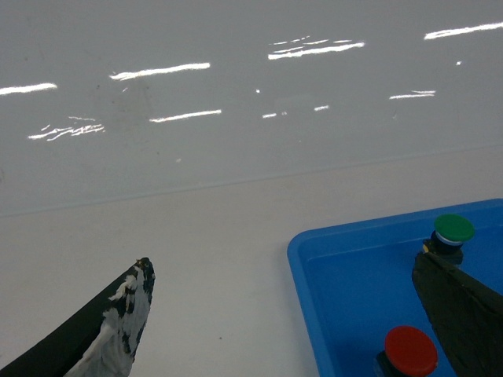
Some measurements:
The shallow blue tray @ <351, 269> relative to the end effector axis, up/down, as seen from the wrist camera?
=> Down 0.201 meters.
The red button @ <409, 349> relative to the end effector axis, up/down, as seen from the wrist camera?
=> Down 0.149 meters.
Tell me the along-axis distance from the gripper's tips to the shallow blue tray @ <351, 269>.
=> Approximately 0.212 meters.
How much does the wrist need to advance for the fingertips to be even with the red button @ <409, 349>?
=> Approximately 0.071 meters.
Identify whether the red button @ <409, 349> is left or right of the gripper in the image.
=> Right.
